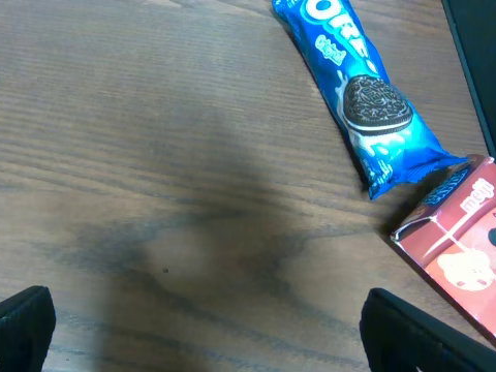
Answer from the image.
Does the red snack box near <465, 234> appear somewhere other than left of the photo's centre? yes
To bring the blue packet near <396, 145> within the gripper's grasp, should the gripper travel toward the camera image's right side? yes
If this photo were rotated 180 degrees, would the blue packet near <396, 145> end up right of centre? no
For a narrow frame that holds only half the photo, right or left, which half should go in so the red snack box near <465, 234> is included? right
